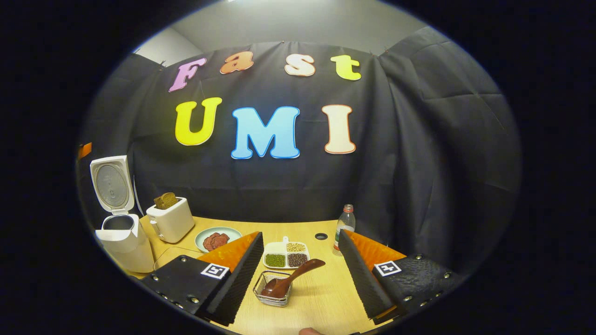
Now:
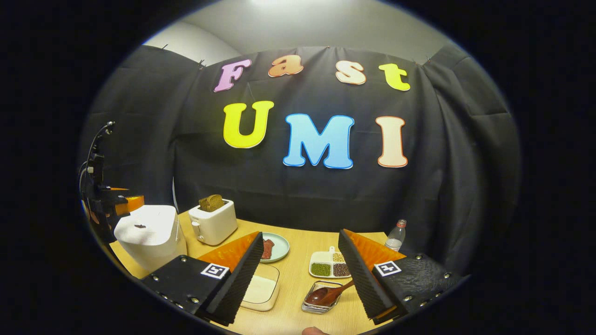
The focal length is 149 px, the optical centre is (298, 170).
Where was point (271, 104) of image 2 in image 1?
[219, 100]
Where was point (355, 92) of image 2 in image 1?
[302, 83]
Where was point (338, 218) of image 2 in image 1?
[290, 208]
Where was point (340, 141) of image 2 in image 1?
[286, 131]
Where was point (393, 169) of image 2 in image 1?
[341, 156]
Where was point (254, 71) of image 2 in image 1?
[207, 69]
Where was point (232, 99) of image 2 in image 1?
[184, 98]
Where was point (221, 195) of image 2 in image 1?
[175, 192]
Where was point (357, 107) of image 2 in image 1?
[304, 97]
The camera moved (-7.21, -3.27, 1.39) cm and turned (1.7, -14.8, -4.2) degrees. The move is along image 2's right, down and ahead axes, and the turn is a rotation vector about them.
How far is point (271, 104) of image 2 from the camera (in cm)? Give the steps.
Same point in image 1: (219, 100)
Lens distortion: too large to triangulate
Estimated depth: about 75.5 cm
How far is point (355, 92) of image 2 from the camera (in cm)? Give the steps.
Same point in image 1: (302, 83)
Lens distortion: too large to triangulate
Estimated depth: about 67.4 cm
